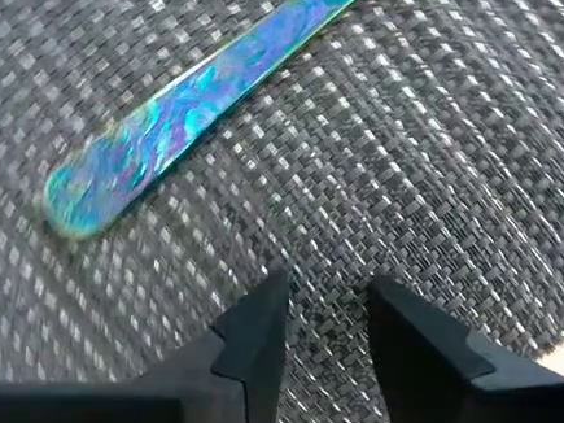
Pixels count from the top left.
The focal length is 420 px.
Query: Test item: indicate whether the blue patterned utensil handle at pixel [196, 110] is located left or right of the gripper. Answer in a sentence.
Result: To line up with the blue patterned utensil handle at pixel [196, 110], the gripper must shift left.
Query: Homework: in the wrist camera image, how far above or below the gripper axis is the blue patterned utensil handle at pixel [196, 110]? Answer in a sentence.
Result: To line the gripper up with the blue patterned utensil handle at pixel [196, 110] in its own frame, it must move 4.6 centimetres up.
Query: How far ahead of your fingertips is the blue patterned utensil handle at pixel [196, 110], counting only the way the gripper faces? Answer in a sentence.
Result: The blue patterned utensil handle at pixel [196, 110] lies ahead of the gripper tips, along the gripper axis, by 1.6 centimetres.
